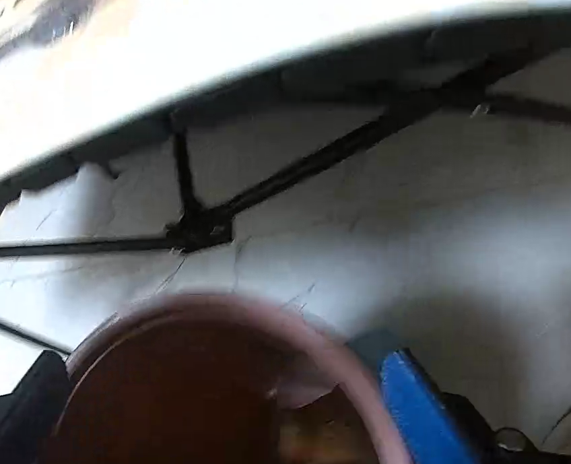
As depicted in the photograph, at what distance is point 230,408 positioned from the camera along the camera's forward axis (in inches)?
14.13

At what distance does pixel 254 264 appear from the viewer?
642 mm

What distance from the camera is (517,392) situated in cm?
43.5

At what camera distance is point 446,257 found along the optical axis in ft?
1.781

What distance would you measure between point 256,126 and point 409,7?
2.357 feet

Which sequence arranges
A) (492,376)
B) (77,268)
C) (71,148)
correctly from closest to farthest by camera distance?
(71,148) < (492,376) < (77,268)

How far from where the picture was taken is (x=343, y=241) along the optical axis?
609mm

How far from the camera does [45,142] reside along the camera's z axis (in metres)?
0.100

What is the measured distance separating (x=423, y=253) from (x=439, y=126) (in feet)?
0.727

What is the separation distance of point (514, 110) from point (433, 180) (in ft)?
1.384

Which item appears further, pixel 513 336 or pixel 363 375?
pixel 513 336

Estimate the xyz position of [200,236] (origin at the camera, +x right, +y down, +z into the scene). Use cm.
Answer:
(-6.2, 0.3, 30.3)

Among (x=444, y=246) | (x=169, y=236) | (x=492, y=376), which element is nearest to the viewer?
(x=169, y=236)

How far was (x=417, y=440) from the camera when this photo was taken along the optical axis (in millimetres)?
91

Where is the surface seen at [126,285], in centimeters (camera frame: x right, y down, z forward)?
(-28.9, 9.7, 71.4)

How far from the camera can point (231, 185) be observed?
72.3 cm

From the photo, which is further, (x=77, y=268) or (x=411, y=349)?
(x=77, y=268)

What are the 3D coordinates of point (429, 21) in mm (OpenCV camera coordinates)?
(29, -40, 70)

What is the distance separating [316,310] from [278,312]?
0.366 metres

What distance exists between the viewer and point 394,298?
0.546 m

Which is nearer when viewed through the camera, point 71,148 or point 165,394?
point 71,148

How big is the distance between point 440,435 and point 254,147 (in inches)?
27.55

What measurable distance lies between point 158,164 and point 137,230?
15.2 cm
